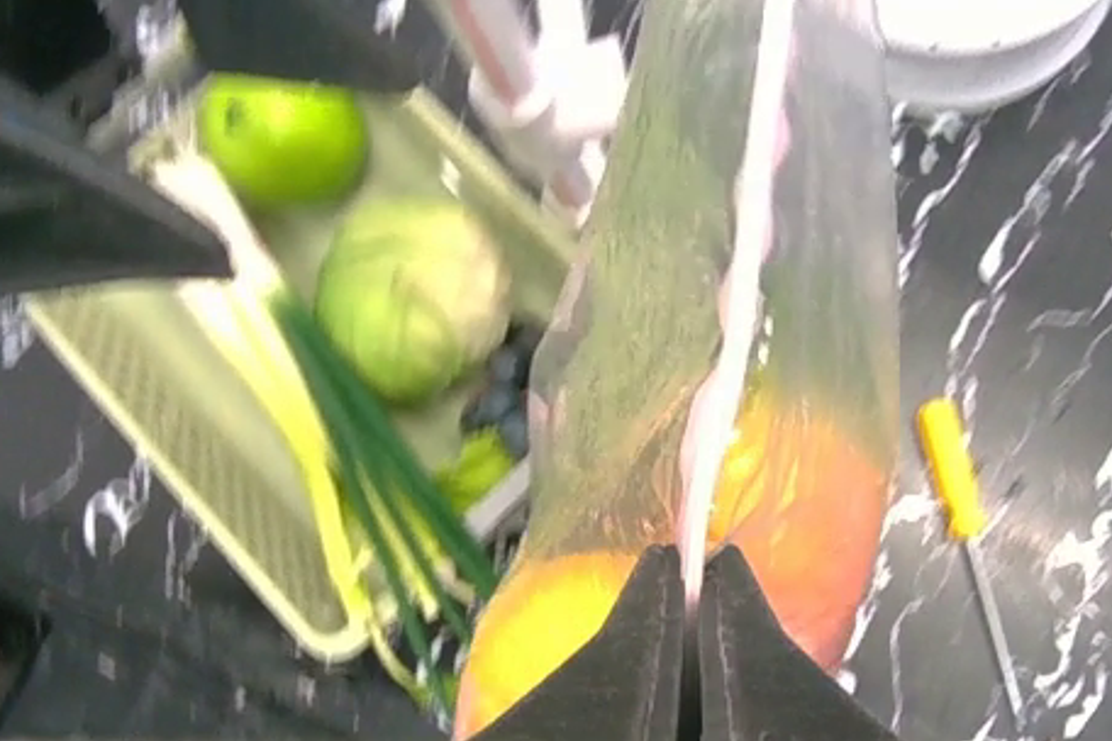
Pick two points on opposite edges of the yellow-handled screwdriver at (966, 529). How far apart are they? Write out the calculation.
True size ≈ 16.3 cm
Endpoints: (933, 402), (1018, 725)
Size in the image = sqrt((1018 - 933)^2 + (725 - 402)^2) = 334 px
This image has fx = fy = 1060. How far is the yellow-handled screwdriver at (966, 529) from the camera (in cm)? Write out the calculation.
Depth = focal length * true size / size in the image = 1060 * 16.3 / 334 = 51.7 cm
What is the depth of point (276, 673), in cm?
55.2
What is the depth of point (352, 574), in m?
0.458
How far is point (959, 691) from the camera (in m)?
0.520
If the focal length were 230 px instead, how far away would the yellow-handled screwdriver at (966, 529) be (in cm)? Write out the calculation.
Depth = focal length * true size / size in the image = 230 * 16.3 / 334 = 11.2 cm
